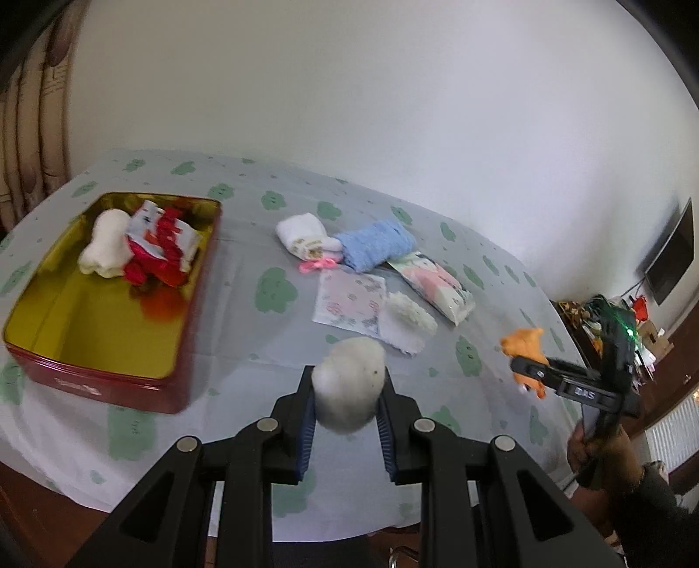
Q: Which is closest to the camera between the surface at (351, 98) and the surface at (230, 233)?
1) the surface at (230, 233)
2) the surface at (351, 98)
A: 1)
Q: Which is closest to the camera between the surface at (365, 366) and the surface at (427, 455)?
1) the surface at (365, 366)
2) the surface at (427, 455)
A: 2)
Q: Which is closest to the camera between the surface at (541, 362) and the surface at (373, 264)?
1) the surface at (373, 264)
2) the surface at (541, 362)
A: 2)
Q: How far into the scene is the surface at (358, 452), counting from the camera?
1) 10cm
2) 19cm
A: 2)
